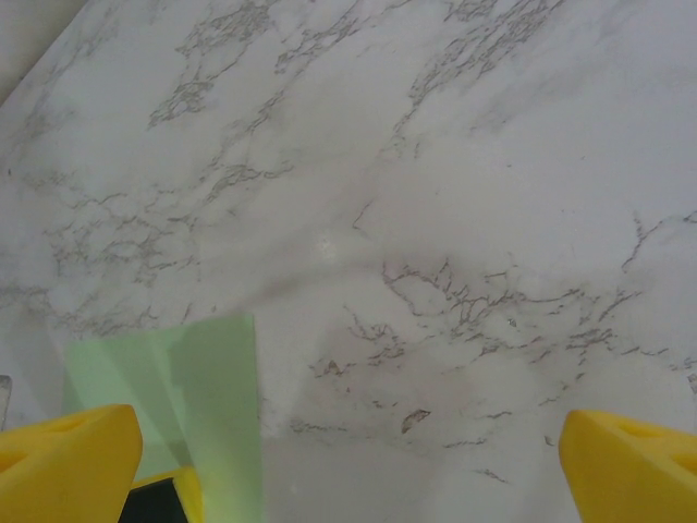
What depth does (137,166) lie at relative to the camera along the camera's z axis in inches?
11.66

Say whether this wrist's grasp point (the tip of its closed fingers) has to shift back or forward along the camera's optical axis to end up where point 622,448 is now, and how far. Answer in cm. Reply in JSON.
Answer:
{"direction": "back", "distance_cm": 2.0}

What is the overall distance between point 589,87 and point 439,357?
112 mm

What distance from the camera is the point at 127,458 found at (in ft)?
0.29

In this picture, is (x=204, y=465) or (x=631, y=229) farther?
(x=204, y=465)

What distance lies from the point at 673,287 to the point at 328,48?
0.598 ft

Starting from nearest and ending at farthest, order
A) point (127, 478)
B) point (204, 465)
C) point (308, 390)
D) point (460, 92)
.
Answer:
point (127, 478), point (460, 92), point (308, 390), point (204, 465)

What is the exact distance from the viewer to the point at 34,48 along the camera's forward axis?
40.8cm

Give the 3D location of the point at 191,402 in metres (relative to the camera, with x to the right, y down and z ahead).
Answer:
(-0.088, 0.077, 0.239)

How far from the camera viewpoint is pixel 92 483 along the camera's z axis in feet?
0.26

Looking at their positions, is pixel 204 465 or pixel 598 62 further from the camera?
pixel 204 465

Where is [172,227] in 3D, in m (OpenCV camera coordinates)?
(-0.110, -0.024, 0.267)

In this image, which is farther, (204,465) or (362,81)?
(204,465)

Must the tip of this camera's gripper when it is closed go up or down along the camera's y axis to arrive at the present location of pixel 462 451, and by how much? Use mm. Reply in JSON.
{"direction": "down", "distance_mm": 33}

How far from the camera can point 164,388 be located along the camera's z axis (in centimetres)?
25.2

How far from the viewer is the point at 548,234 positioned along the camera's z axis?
15.1 cm

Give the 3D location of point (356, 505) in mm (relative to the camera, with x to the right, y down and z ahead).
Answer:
(4, 100, 178)

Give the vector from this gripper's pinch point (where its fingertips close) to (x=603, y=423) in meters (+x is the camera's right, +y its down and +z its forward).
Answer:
(0.048, -0.006, -0.013)

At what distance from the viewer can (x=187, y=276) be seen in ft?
0.83

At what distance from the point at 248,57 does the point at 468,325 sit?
197mm

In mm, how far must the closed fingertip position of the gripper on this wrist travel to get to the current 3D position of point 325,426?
104

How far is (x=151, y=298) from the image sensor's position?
0.27 metres

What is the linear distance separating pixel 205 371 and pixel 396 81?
0.587 feet

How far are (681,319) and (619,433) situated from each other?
0.07 m

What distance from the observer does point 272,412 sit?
207mm

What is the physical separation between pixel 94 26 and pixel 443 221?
14.26 inches

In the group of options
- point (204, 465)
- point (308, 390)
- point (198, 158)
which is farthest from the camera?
point (198, 158)
